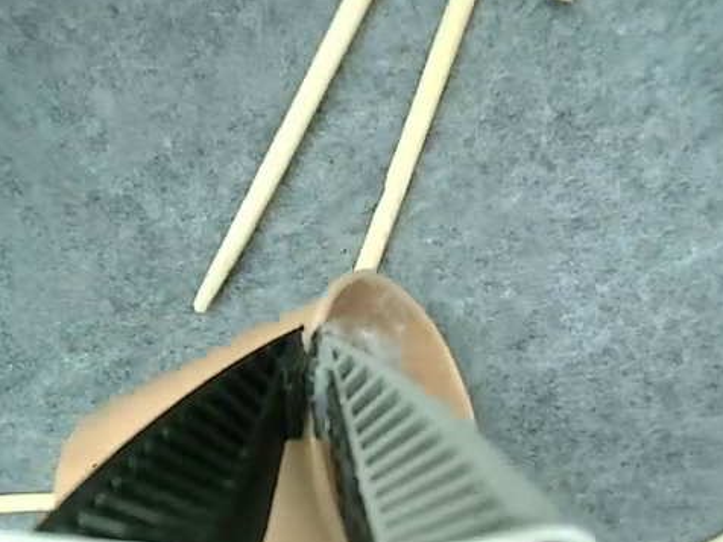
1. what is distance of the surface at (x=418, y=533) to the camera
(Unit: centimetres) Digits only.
8.6
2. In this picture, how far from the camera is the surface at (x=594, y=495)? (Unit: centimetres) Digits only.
21.9
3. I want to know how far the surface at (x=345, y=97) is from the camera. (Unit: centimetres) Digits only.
16.1
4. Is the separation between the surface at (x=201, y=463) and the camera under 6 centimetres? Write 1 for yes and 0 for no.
0
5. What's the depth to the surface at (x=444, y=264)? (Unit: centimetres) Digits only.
18.2
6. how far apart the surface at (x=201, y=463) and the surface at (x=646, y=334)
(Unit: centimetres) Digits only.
14.0
